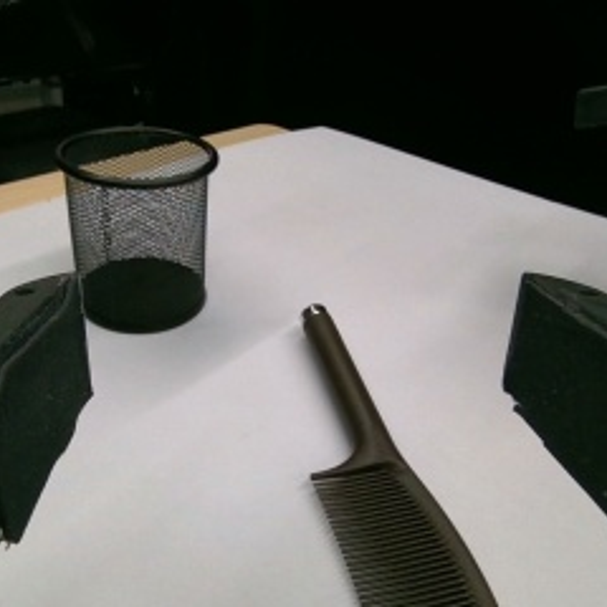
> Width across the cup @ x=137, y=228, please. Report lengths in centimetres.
7 cm
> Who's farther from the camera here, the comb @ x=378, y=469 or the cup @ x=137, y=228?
the cup
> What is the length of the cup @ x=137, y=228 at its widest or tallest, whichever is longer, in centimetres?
13 cm
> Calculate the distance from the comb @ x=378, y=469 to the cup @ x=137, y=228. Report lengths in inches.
7 in
